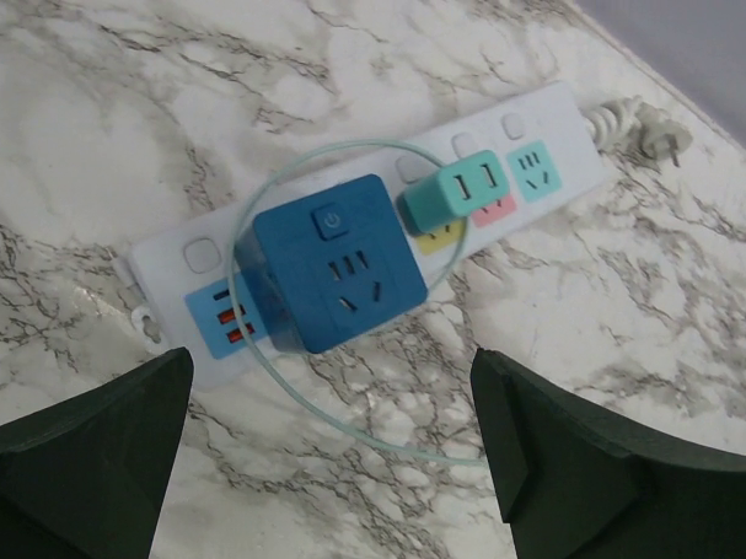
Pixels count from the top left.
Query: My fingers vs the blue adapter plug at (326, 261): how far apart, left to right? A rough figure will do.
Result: Roughly 5 mm to the left for the blue adapter plug at (326, 261).
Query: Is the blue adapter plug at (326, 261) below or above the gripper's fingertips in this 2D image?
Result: In the 2D image, the blue adapter plug at (326, 261) is above the gripper's fingertips.
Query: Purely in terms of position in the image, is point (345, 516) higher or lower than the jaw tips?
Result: In the image, point (345, 516) appears lower than the jaw tips.
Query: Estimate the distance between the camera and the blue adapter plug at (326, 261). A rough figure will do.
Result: About 190 mm from the camera.
